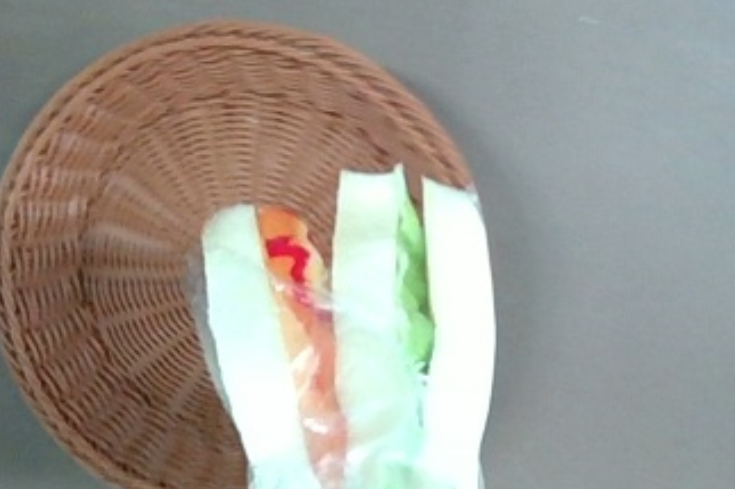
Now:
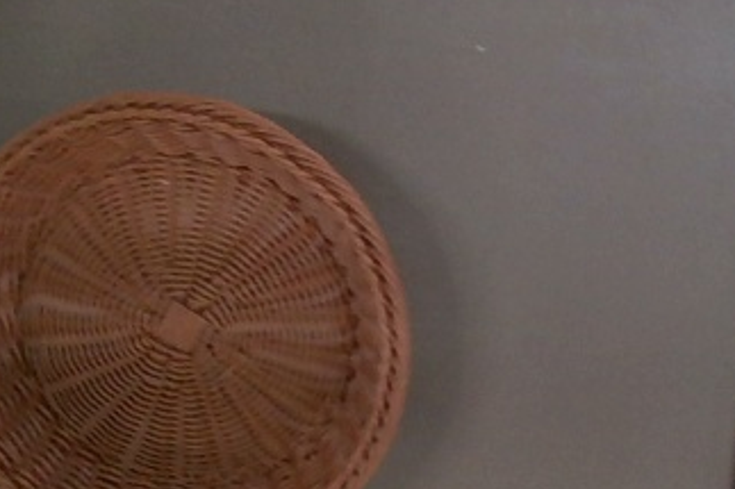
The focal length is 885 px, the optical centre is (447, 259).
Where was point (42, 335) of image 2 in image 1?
[103, 266]
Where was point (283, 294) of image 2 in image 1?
hidden
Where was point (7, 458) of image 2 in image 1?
[56, 387]
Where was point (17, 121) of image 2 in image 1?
[104, 43]
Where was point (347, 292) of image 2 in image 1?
hidden
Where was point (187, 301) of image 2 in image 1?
hidden
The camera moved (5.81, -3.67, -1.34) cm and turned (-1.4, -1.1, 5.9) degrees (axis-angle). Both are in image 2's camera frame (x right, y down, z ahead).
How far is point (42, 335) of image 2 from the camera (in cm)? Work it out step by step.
In image 1: (103, 266)
Lens distortion: small
With the camera's turn undone = (103, 266) rotated by (1.4, 1.1, -5.9) degrees = (124, 279)
Parallax in x = 124 - 42 = 82 px
Pixels from centre = 124 - 447 = -323 px
Depth = (focal length * move right - pixels from centre * move ahead) / parallax = (885 * 5.81 - (-323) * (-1.34)) / 82 = (5141.85 - 432.82) / 82 = 4709.03 / 82 = 57.4 cm
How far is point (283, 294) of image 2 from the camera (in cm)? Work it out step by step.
In image 1: hidden, so can't triangulate
Depth ≈ 55.5 cm
